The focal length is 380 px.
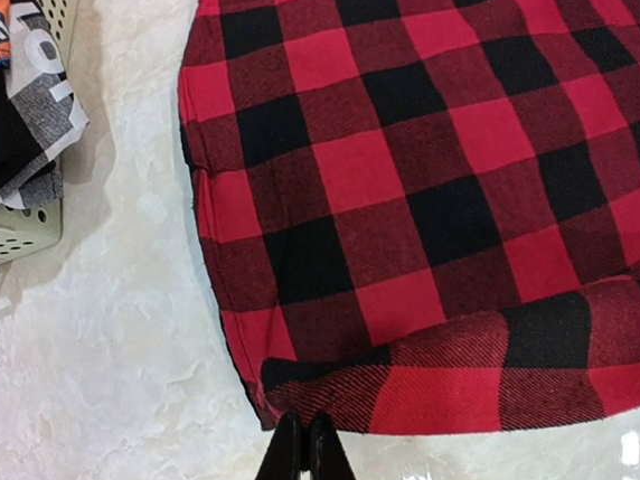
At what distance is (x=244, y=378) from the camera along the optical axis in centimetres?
18.6

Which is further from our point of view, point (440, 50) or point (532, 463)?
point (440, 50)

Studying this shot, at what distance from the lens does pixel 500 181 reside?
19.0 cm

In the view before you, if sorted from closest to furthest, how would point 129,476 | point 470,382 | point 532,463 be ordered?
point 470,382 < point 532,463 < point 129,476

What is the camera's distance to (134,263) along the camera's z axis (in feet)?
0.704

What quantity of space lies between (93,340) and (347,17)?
0.267m

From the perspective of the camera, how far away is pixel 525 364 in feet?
0.427

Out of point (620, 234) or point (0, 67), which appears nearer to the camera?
point (0, 67)

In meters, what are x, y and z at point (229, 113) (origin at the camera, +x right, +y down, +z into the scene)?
(-0.054, -0.076, 0.217)

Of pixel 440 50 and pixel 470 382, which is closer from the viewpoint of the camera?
pixel 470 382

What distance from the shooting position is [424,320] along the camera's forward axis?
18.4 cm

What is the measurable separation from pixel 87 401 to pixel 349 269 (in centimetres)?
19.2

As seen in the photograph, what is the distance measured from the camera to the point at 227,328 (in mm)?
191

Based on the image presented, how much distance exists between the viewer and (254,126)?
0.213 metres

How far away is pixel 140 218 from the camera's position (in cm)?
21.9

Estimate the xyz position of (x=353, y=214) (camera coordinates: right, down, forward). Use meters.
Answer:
(0.017, -0.013, 0.197)

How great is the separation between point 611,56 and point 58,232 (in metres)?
0.407

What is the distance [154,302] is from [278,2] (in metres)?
0.212

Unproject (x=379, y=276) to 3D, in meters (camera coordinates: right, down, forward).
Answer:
(0.030, 0.019, 0.190)

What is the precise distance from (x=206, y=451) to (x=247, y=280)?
0.105 metres

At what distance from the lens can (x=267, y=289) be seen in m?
0.196

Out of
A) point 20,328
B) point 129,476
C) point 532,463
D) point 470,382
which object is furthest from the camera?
point 20,328

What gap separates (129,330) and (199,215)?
0.086m
